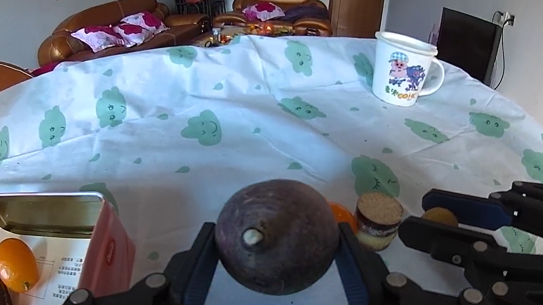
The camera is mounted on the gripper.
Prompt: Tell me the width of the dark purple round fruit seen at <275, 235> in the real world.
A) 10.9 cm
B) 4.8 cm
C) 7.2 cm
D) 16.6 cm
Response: B)

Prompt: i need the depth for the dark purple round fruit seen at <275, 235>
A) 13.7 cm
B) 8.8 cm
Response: B)

